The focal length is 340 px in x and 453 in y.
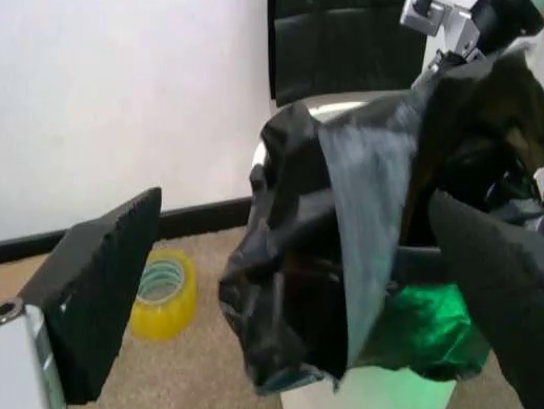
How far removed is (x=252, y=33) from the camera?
0.57 metres

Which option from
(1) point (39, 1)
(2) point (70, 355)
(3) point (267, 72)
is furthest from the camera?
(3) point (267, 72)

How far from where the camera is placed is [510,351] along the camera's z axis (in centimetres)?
9.4

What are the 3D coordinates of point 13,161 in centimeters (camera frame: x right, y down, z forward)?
(-41.7, -5.2, 53.5)

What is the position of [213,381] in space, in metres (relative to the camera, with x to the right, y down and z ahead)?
(-0.079, 0.180, 0.462)

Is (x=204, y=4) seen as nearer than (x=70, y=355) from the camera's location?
No

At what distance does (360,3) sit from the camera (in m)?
0.57

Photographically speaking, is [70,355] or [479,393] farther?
[479,393]

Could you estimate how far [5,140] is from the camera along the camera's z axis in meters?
0.52

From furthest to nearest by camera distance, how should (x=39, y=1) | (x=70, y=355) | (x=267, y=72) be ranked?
(x=267, y=72), (x=39, y=1), (x=70, y=355)

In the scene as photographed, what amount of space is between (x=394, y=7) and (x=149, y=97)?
1.430 ft

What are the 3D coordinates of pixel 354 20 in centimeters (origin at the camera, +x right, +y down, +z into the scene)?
(14.1, -23.6, 58.1)

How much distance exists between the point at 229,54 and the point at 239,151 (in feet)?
0.44

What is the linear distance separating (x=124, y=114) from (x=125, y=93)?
0.03 meters

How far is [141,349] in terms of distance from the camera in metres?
0.48

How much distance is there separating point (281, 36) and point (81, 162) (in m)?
0.37

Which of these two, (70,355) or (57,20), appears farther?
(57,20)

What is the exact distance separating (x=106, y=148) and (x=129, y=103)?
0.07m

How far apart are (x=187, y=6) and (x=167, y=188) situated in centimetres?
23.9

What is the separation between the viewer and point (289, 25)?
0.55 m

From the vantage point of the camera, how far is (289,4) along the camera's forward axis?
54.0 centimetres

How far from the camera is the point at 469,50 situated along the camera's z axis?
0.34 metres

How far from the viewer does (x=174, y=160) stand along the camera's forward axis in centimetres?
60.7
